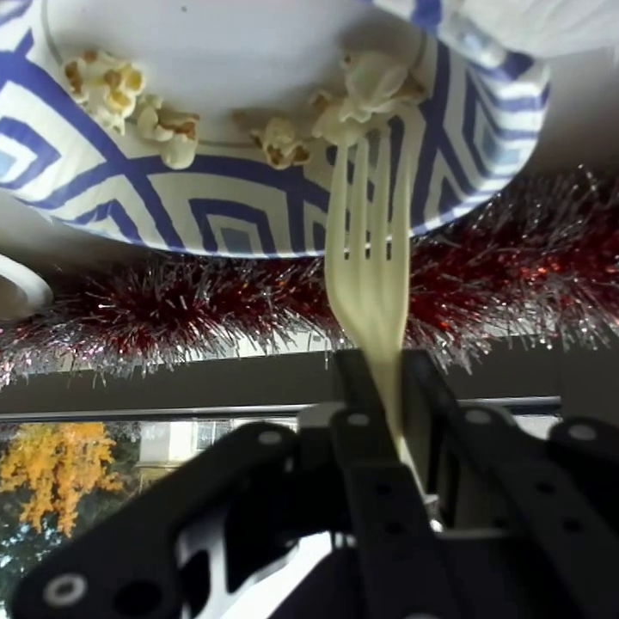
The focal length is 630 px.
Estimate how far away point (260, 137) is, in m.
0.208
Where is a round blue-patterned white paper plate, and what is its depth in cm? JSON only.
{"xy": [231, 57], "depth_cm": 17.4}
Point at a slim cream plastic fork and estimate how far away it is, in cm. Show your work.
Position in the image: (365, 273)
Endpoints: (329, 301), (408, 301)
Span in the image = 408 − 329 = 79 px
Real span ≈ 2.1 cm
Distance from the camera = focal length × real span ÷ span in the image = 630 × 2.1 ÷ 79 = 16.7 cm
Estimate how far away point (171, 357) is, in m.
0.369
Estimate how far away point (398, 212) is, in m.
0.179
